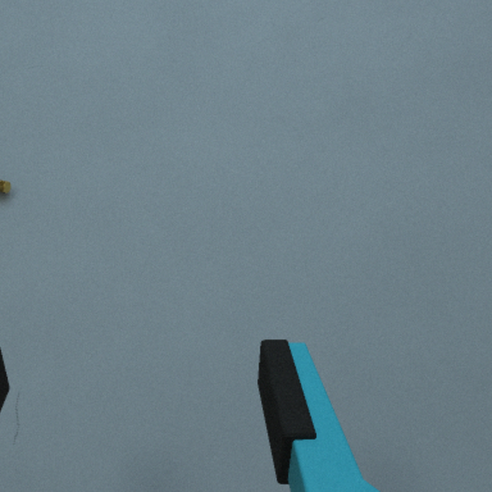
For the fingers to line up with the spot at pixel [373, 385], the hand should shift 8.6cm to the right.
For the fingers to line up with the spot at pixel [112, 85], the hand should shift 2.3cm to the left.
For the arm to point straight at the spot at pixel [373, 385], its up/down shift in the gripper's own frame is 4.6cm down.
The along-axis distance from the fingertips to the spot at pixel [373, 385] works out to 3.9cm.
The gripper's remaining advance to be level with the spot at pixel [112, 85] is 18.3cm.
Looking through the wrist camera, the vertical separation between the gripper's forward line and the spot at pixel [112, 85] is 3.9cm up.
